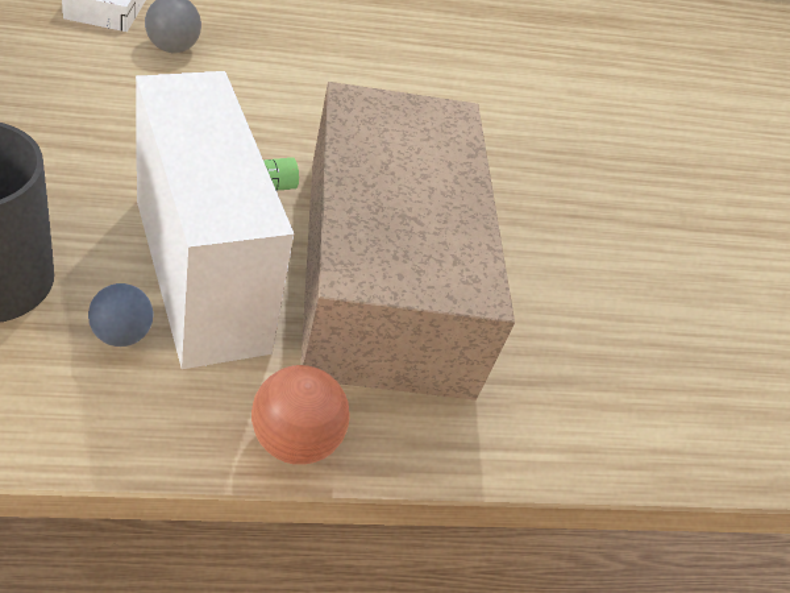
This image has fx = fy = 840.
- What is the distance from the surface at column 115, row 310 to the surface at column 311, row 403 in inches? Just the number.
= 5.4
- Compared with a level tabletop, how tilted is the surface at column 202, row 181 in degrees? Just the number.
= 0
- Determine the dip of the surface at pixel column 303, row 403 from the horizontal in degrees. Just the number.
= 22
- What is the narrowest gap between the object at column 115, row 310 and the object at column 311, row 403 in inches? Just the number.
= 3.3
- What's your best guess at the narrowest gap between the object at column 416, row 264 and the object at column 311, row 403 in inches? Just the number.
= 0.7
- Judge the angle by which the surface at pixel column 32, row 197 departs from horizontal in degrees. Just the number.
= 90
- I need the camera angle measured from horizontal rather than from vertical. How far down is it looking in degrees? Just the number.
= 46
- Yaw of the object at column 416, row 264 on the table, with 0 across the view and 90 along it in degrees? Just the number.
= 88
